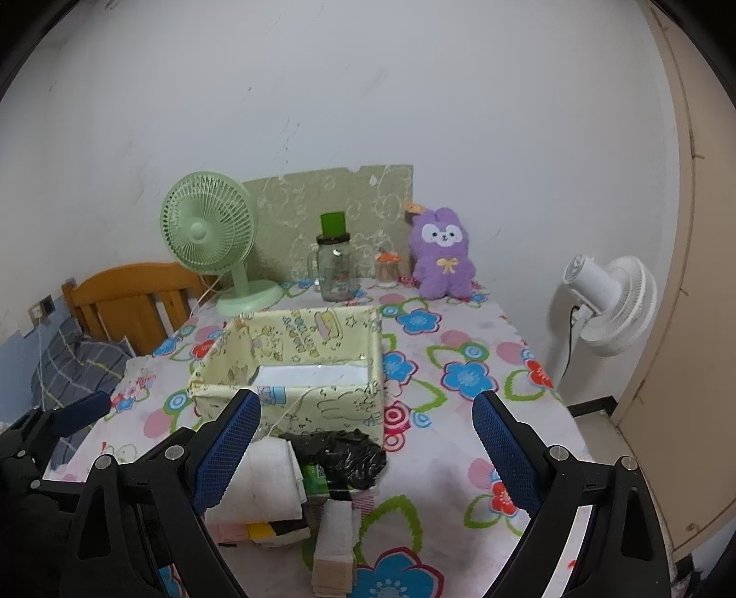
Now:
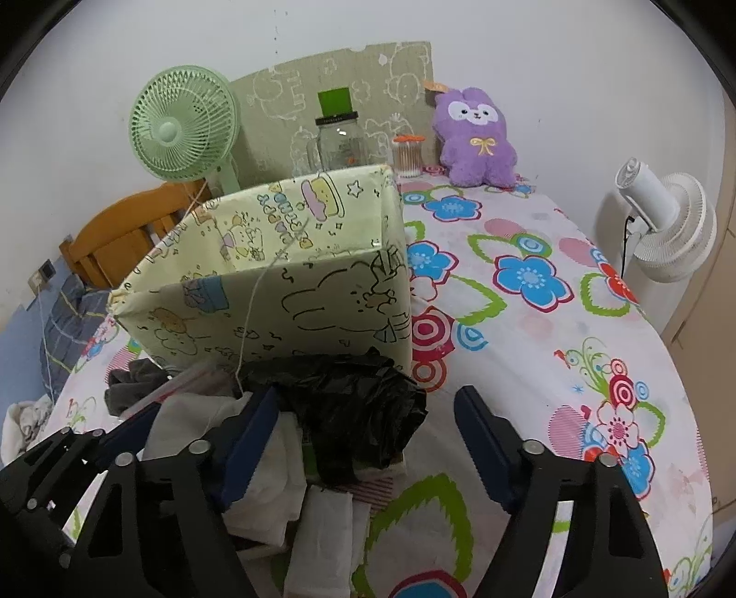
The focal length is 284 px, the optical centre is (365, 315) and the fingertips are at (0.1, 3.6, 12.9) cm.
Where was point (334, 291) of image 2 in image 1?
[345, 401]
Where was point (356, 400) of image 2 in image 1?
[350, 457]
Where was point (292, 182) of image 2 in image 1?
[308, 312]
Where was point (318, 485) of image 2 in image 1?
[330, 499]
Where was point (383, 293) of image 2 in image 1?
[369, 403]
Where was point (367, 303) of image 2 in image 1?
[361, 407]
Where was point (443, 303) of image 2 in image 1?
[405, 398]
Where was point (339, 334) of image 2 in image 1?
[344, 421]
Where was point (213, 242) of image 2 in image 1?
[245, 343]
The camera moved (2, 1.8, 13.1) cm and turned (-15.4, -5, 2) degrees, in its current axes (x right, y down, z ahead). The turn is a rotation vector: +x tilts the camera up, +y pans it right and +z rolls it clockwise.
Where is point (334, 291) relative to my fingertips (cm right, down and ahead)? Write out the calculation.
In image 1: (345, 401)
Lens distortion: small
Corrected for the turn = (345, 401) rotated by (15.4, 5, -2) degrees = (372, 322)
Shift in x = 372 - 334 = 38 px
Pixels from centre = 372 - 365 = 7 px
Depth = (focal length * move right - pixels from centre * move ahead) / shift = (284 * 2 - 7 * 13.1) / 38 = (568 - 91.7) / 38 = 476.3 / 38 = 12.5 cm
Right of the camera = (x - centre x) * depth / focal length = (334 - 365) * 12.5 / 284 = -1.4 cm
Down from the camera = (y - centre y) * depth / focal length = (291 - 315) * 12.5 / 284 = -1.1 cm
Offset = (right, down, depth) - fingertips = (-1.4, -1.1, 12.5) - (0.1, 3.6, 12.9) = (-1.5, -4.7, -0.4) cm
Would the fingertips close on that exact spot? no
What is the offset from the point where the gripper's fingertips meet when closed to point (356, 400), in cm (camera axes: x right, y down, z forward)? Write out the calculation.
In image 1: (350, 457)
Lens distortion: too large to triangulate
Depth by eye: about 11.8 cm
Right of the camera: about -0.4 cm
Down from the camera: about 3.7 cm
Offset = (right, down, depth) - fingertips = (-0.4, 3.7, 11.8) - (0.1, 3.6, 12.9) = (-0.5, 0.1, -1.1) cm
Would the fingertips close on that exact spot? yes
